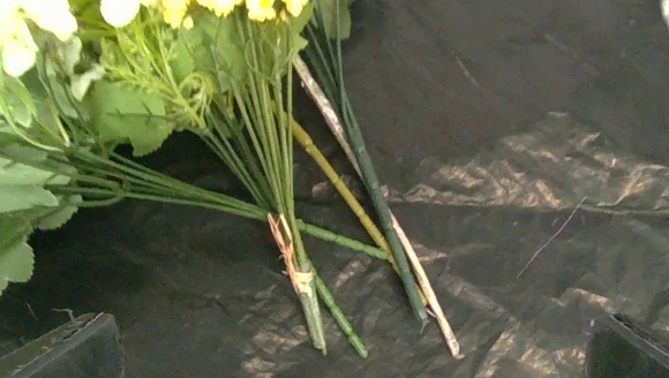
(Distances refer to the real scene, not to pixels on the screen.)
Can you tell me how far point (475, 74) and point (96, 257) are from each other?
0.282 meters

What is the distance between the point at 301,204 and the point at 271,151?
2.29 inches

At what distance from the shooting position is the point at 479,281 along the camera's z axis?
313 millimetres

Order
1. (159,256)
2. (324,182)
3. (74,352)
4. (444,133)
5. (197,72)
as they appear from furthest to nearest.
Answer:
1. (444,133)
2. (324,182)
3. (159,256)
4. (197,72)
5. (74,352)

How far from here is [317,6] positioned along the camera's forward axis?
333 mm

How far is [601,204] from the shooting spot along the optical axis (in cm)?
33.8

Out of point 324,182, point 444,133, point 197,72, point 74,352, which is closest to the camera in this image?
point 74,352

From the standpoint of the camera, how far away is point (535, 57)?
1.237 ft

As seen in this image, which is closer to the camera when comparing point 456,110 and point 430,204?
point 430,204

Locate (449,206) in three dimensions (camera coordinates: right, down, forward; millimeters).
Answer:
(76, 12, 328)

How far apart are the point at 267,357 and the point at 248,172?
0.104 m

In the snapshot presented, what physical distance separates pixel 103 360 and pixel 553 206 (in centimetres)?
30.9

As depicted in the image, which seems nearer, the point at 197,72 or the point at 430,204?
the point at 197,72

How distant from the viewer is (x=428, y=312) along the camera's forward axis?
0.302 metres

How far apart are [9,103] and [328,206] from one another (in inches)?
6.93

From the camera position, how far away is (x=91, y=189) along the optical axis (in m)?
0.254

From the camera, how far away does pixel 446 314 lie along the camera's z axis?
0.304m

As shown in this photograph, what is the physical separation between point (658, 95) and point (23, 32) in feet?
1.338

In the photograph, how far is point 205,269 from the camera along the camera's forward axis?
0.294 meters

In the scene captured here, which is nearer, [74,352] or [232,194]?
[74,352]

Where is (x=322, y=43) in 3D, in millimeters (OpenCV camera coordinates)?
(-8, -105, 353)

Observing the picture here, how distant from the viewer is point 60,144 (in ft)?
0.780

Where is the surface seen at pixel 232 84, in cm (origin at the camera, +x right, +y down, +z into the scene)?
(-5.4, -5.5, 26.2)
